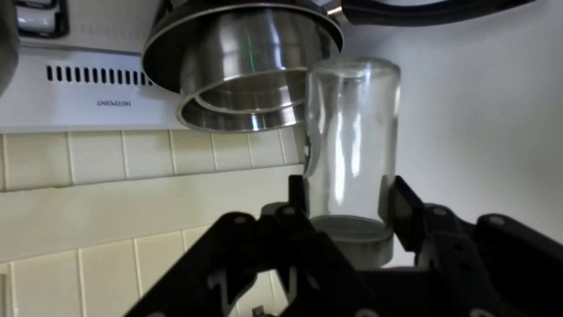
[INFO] lens-to-spot at (121,20) distance: 16.5 in
[INFO] depth to the spot at (22,165): 19.6 in
[INFO] depth separation the spot at (467,294) to the spot at (202,61): 9.8 in
[INFO] camera-to-spot at (159,63) distance: 15.9 in
[INFO] the spot at (500,26) camera range: 14.8 in
